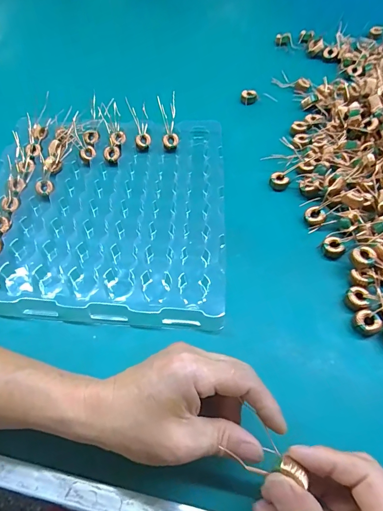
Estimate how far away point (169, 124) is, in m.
0.446
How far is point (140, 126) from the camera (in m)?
0.446
